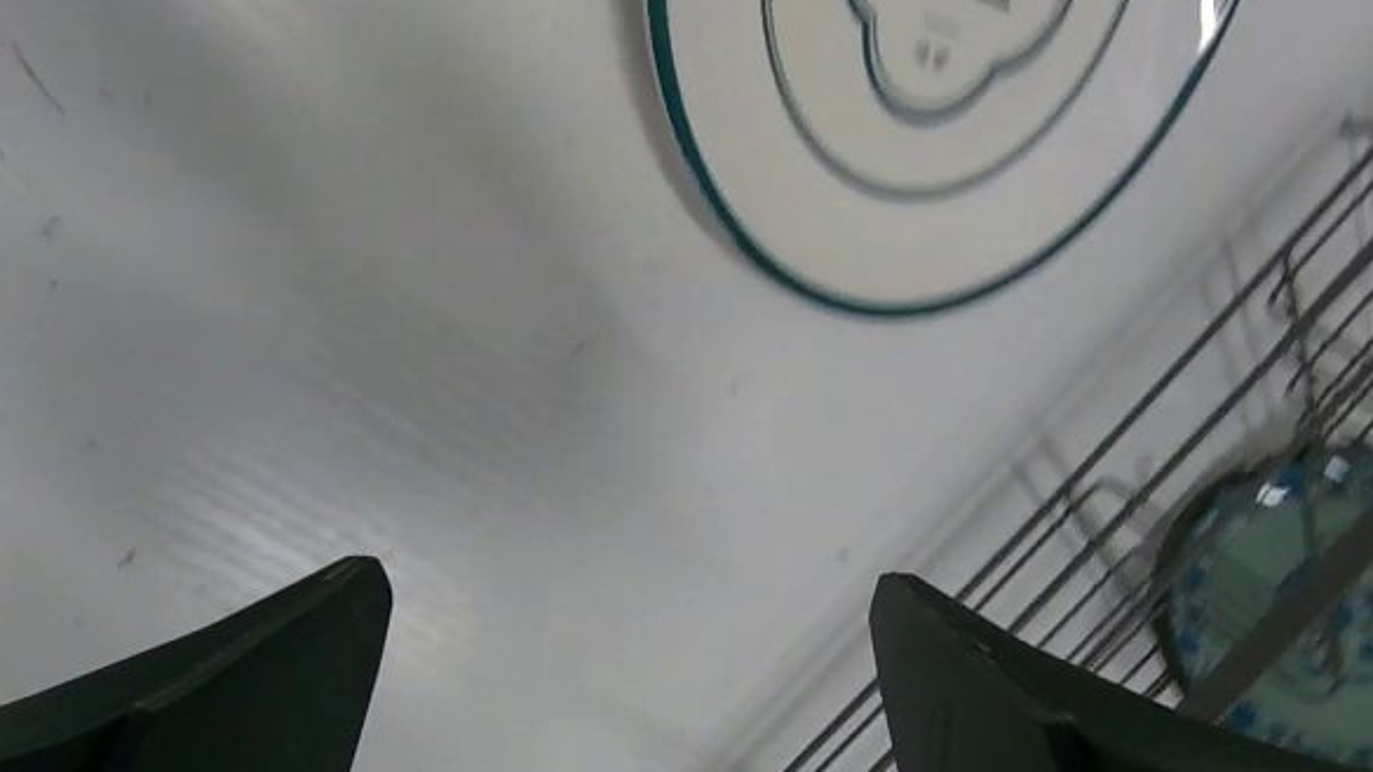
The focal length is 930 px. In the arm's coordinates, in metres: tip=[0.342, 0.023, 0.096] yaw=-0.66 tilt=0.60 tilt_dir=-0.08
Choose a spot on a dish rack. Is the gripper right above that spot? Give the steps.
Dish rack: at (1296, 367)
Spot straight below the gripper: (455, 378)
Error right in the picture ≈ 0.369 m
Error up in the picture ≈ -0.079 m
Picture right, in the arm's axes = (cos(yaw), sin(yaw)) = (cos(-0.66), sin(-0.66)) = (0.790, -0.613)
Picture up, in the arm's axes = (-sin(yaw), cos(yaw)) = (0.613, 0.790)
Move = error right × picture right + error up × picture up = 0.369 × (0.790, -0.613) + (-0.079) × (0.613, 0.790) = (0.243, -0.289) m
Target = tip + move = (0.342, 0.023) + (0.243, -0.289) = (0.585, -0.266) m
Length of the move = √(0.243² + (-0.289)²) = 0.378 m
Lined up (within 0.02 m)? 0.378 ≥ 0.02, so no
